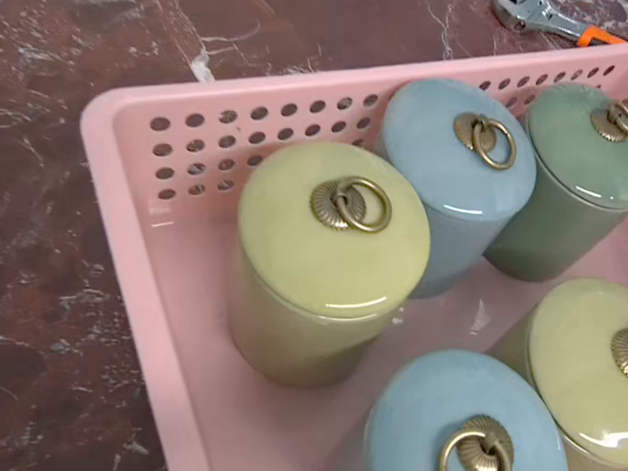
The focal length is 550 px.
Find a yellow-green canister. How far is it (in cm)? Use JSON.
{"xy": [332, 224], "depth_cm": 21.1}
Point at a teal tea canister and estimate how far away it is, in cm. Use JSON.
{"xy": [589, 142], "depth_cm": 28.6}
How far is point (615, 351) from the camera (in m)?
0.228
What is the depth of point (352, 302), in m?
0.210
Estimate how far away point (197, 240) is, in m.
0.294
